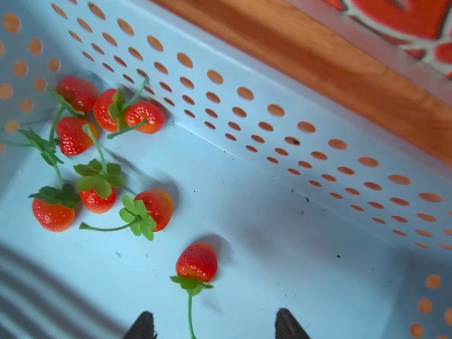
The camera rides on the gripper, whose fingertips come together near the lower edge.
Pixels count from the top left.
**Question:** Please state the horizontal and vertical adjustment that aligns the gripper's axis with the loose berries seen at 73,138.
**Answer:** 93mm to the left / 49mm up

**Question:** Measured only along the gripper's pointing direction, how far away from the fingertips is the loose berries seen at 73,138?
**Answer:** ~85mm

